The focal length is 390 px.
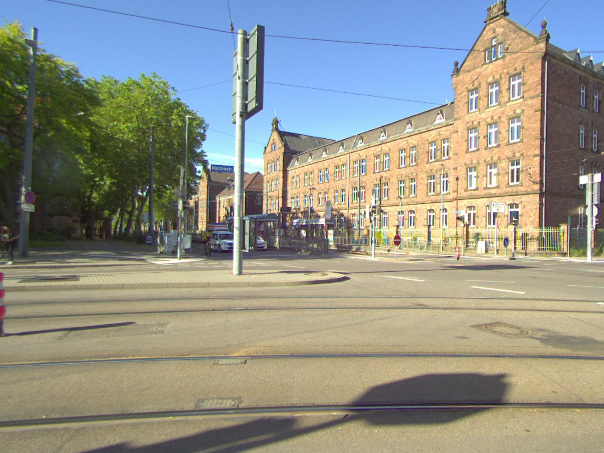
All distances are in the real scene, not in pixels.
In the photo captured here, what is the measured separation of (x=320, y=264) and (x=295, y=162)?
201ft

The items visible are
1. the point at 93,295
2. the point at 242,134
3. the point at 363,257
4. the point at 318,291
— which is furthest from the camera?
the point at 363,257

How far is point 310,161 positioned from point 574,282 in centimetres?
6119

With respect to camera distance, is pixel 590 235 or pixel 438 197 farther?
pixel 438 197

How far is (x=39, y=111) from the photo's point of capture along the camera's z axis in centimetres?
2350

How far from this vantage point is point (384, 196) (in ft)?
173

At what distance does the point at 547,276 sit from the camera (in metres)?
12.7

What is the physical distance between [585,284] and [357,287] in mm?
6543

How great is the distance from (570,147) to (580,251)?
32.1 feet

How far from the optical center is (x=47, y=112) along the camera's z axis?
80.5ft

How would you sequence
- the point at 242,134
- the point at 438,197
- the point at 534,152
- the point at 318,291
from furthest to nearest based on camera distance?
the point at 438,197 → the point at 534,152 → the point at 242,134 → the point at 318,291

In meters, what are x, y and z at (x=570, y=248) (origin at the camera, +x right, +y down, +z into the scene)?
(22.59, 1.81, 32.02)

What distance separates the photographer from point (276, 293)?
884 centimetres

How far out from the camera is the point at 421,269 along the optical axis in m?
13.9

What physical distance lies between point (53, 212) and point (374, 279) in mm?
60353

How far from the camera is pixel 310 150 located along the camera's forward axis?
71664 mm

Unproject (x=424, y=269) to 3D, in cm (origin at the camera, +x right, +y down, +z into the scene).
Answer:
(446, 150, 1414)

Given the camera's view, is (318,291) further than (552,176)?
No

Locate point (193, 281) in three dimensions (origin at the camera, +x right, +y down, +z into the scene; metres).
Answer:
(-2.74, 1.33, 10.17)

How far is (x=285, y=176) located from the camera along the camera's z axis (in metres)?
78.7

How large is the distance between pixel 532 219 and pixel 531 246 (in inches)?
110

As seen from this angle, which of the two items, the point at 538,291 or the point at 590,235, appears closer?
the point at 538,291

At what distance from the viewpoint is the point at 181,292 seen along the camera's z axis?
873 centimetres
